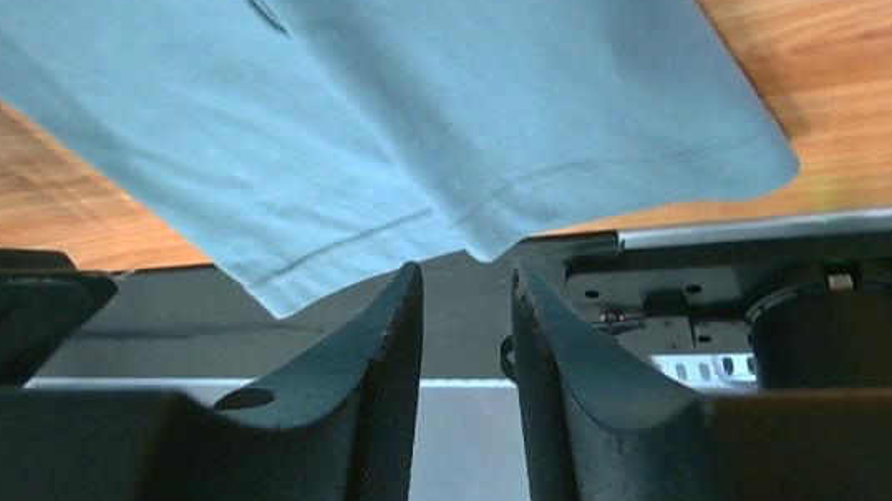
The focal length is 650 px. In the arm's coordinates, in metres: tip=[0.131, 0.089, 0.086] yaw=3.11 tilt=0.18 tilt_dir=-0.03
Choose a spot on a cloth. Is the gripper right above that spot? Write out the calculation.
Cloth: pixel (358, 32)
Spot straight below the gripper: (511, 71)
Error right in the picture ≈ -0.047 m
Error up in the picture ≈ 0.010 m
Picture right, in the arm's axes = (cos(yaw), sin(yaw)) = (cos(3.11), sin(3.11)) = (-1.000, 0.032)
Picture up, in the arm's axes = (-sin(yaw), cos(yaw)) = (-0.032, -1.000)
Move = error right × picture right + error up × picture up = -0.047 × (-1.000, 0.032) + 0.010 × (-0.032, -1.000) = (0.047, -0.012) m
Goal = tip + move = (0.131, 0.089) + (0.047, -0.012) = (0.178, 0.077) m
Distance to move = √(0.047² + (-0.012)²) = 0.049 m
Lined up (within 0.02 m)? 0.049 ≥ 0.02, so no
